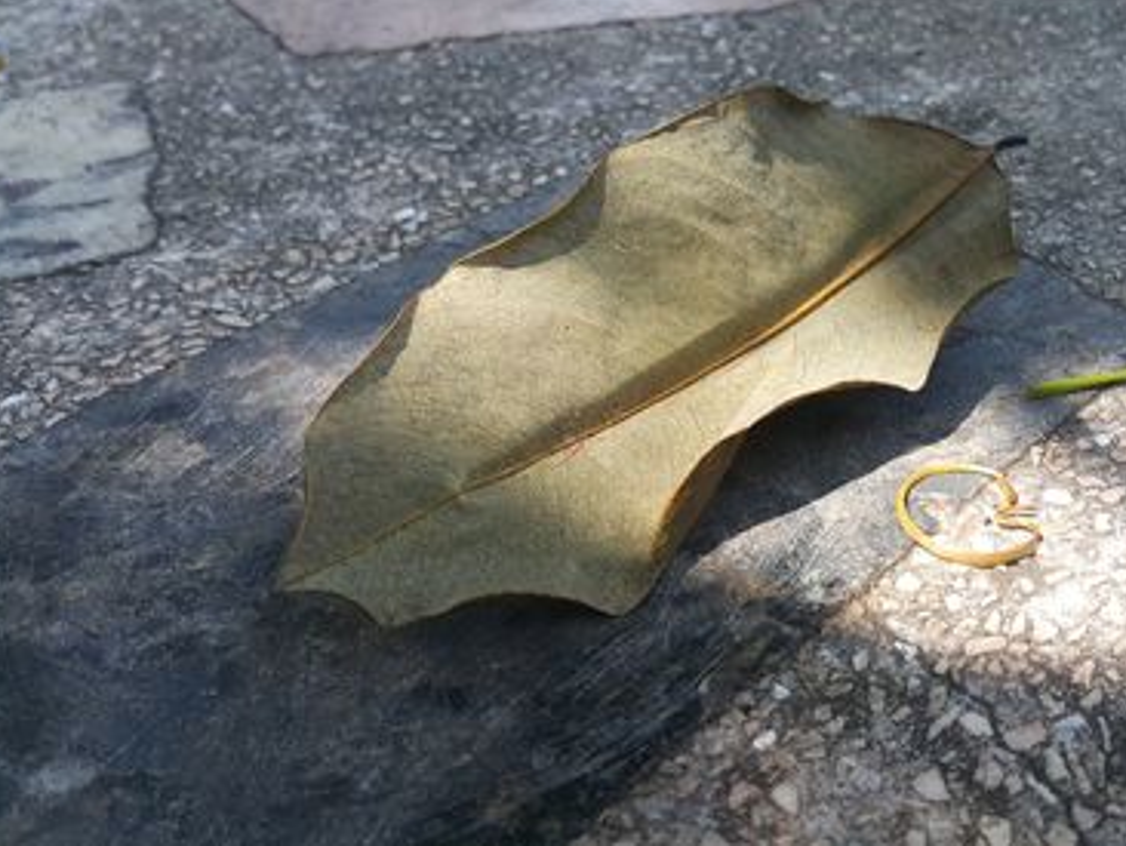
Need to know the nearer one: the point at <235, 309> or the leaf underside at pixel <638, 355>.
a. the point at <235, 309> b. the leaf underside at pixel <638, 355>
b
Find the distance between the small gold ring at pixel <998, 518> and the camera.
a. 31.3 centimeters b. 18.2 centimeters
a
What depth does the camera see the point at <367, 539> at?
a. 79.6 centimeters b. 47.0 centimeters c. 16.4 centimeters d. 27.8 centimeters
d
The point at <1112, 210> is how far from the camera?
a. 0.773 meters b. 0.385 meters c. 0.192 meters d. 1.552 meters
b
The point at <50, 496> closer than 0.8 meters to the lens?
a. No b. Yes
b
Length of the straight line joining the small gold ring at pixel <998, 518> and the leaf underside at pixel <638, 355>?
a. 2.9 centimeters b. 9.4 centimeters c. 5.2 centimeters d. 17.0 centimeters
c
